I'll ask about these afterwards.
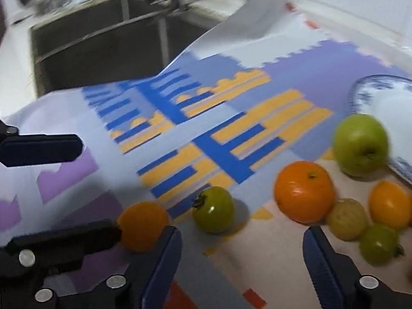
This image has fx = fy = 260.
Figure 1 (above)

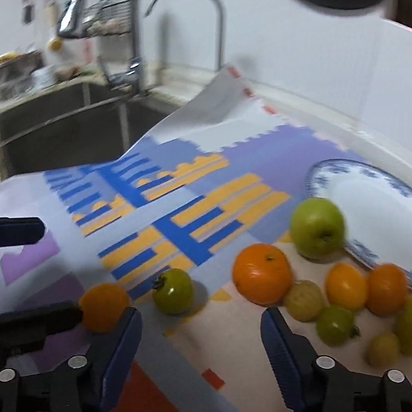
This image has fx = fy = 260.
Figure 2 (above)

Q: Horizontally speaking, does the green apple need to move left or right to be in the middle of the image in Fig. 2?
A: left
